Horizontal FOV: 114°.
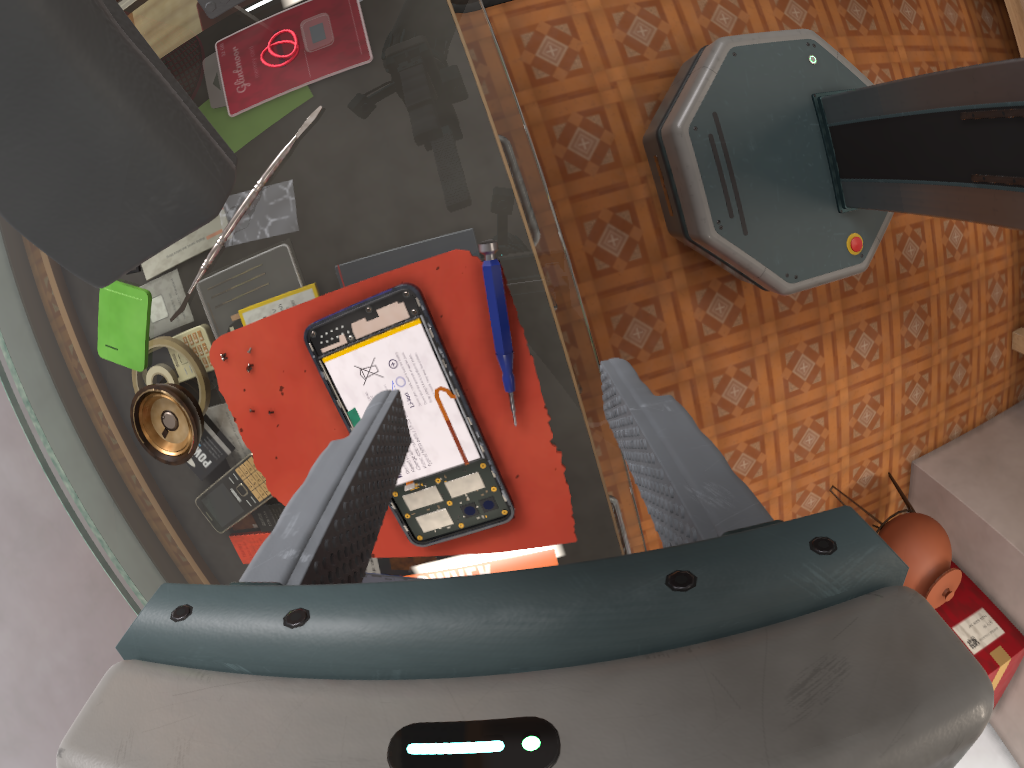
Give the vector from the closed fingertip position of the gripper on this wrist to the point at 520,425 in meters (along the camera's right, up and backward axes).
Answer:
(0.009, -0.018, -0.103)

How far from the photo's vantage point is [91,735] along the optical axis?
0.140 ft

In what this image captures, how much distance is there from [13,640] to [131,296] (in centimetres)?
133.8

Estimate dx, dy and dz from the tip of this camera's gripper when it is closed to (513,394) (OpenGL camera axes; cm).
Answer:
(0.4, 0.1, -9.6)

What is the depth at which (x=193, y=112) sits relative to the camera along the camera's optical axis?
4.4cm

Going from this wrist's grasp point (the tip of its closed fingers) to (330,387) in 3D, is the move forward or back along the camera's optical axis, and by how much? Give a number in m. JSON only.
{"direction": "forward", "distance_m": 0.085}

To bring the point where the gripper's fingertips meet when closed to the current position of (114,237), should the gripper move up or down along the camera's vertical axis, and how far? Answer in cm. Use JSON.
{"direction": "up", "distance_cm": 2.4}

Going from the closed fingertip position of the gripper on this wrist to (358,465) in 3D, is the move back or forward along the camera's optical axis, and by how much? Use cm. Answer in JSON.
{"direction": "back", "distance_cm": 6.4}

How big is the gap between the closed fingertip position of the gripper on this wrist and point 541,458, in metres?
0.119

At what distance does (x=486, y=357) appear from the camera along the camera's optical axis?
0.296 meters

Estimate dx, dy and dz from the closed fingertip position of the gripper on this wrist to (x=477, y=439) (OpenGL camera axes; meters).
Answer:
(-0.017, -0.026, -0.098)

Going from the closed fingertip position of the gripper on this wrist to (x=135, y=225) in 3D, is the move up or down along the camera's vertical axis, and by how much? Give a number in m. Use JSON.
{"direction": "up", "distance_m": 0.025}

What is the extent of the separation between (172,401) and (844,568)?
0.362 m

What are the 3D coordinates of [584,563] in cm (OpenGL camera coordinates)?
(1.1, -2.8, -7.6)

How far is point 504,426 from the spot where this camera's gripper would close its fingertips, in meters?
0.105

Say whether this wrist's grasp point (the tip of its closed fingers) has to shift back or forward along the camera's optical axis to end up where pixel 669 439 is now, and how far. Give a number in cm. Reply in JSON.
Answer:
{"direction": "back", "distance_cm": 7.8}

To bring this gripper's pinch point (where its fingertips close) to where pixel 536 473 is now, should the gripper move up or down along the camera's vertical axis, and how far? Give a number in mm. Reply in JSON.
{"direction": "down", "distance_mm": 49}

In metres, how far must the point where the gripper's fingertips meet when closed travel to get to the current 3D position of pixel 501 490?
0.125

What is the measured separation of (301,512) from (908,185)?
3.203 ft

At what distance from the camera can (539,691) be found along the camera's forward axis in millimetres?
53
